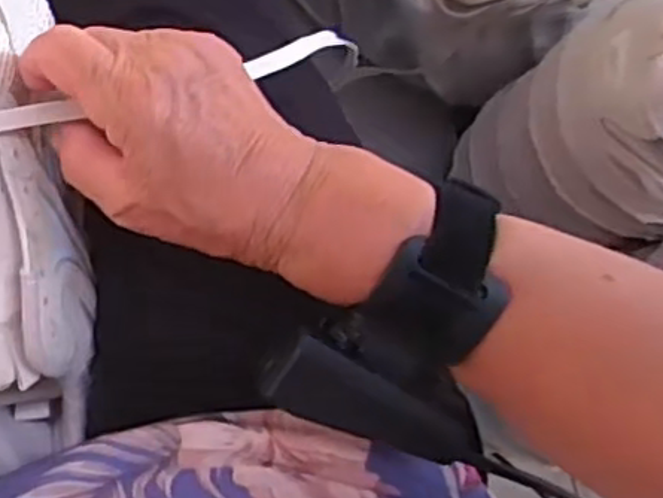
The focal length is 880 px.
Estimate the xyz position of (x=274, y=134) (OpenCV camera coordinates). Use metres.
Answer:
(-0.021, -0.041, 0.322)

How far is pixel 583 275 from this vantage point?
12.32 inches

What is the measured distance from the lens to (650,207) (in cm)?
53.9

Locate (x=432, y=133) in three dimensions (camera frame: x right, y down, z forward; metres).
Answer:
(0.077, -0.095, 0.750)

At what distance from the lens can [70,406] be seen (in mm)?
391

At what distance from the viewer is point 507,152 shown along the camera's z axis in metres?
0.620

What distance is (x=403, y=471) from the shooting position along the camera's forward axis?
36.9cm

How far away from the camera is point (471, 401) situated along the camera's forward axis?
13.26 inches

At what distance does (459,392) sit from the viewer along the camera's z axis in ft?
1.100

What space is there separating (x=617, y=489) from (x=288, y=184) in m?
0.142

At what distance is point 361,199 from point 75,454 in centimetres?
14.6

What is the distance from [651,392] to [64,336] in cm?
20.8

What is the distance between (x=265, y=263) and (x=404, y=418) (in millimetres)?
77

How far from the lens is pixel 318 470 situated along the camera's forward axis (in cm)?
35.2

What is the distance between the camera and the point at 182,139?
0.300 meters

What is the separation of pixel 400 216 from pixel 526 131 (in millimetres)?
313

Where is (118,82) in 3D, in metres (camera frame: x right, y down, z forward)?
(-0.072, -0.057, 0.293)

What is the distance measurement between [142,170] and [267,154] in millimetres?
45
